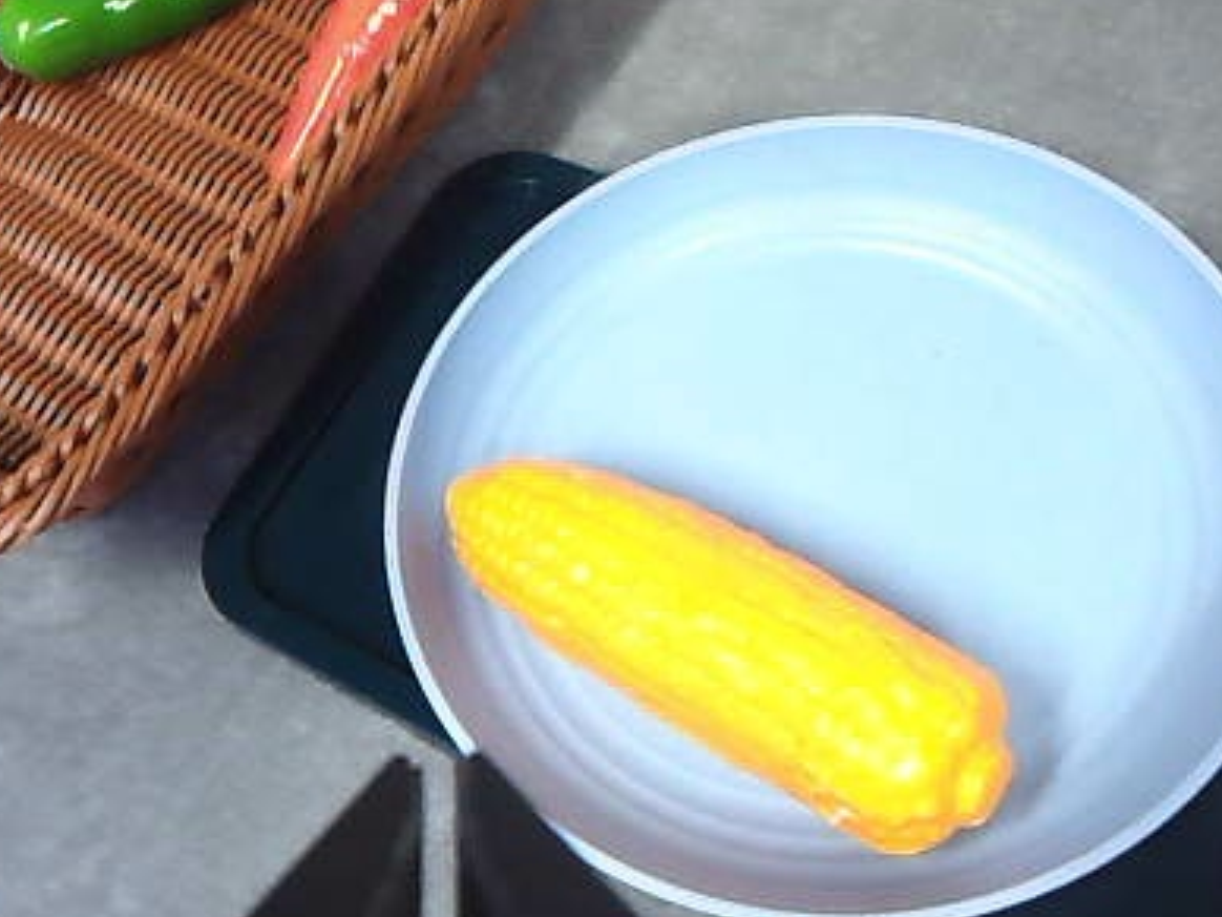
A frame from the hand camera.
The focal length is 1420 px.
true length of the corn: 133 mm
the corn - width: 43 mm
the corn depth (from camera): 287 mm
